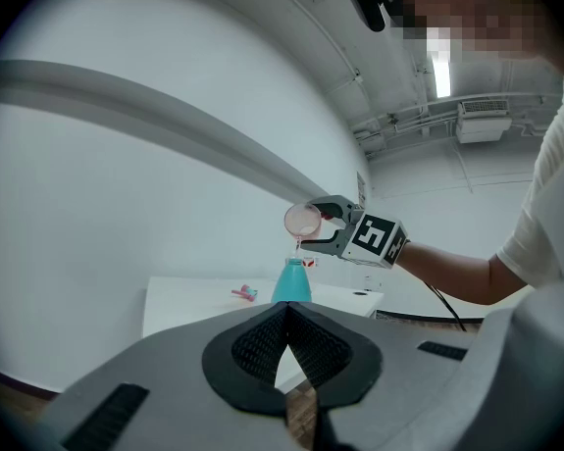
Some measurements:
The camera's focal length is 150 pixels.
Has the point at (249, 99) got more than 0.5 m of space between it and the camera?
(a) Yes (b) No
a

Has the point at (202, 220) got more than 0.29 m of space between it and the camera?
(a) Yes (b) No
a

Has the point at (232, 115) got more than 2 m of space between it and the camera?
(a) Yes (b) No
b

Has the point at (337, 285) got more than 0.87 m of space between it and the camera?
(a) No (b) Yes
b

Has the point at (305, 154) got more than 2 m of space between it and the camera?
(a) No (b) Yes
a

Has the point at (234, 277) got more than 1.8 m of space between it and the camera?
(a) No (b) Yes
a

